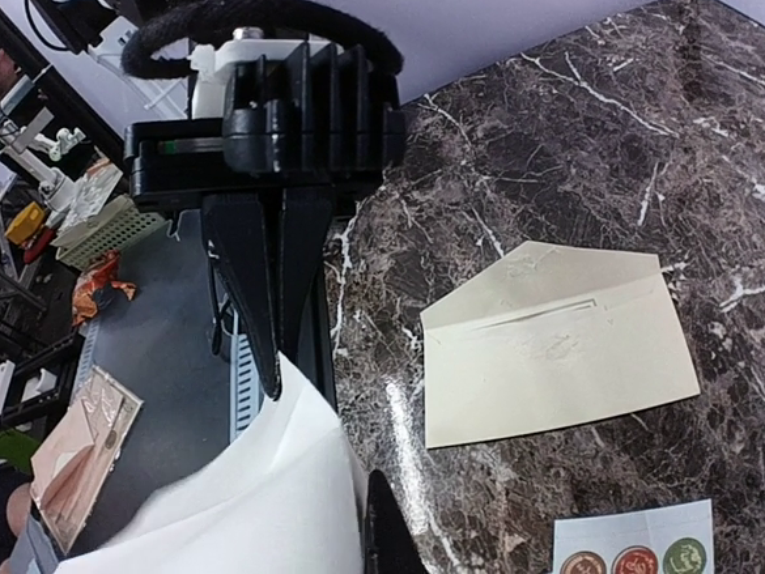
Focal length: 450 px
Q1. If horizontal pixel positions are counted from the image's left edge, is the envelope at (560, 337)'s value smaller or larger than the gripper's?
1) larger
2) smaller
A1. 1)

Q2. Is the statement 'the envelope is to the right of the gripper, as the camera sees it' false or true?
1) false
2) true
A2. 2)

